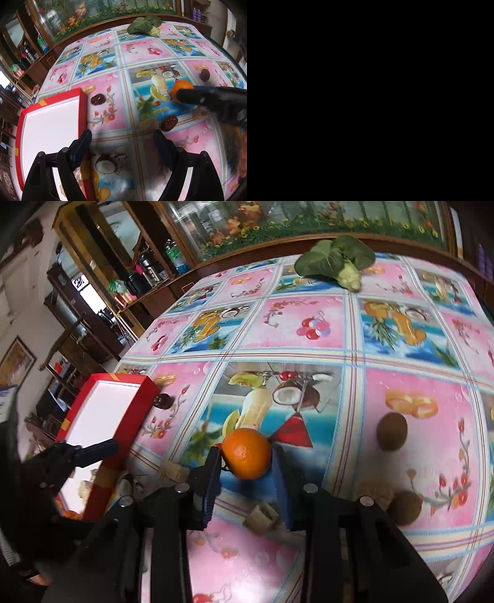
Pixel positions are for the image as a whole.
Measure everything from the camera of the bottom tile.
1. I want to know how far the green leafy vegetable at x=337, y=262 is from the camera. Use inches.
That's 7.8in.
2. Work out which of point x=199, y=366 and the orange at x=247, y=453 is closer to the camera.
I'd say the orange at x=247, y=453.
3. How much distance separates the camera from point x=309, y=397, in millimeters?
It's about 150mm away.
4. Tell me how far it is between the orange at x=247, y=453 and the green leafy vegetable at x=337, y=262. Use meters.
That's roughly 0.291m.
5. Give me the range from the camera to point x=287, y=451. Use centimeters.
About 13.3cm from the camera.
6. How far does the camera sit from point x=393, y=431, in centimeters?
The camera is 8.9cm from point x=393, y=431.
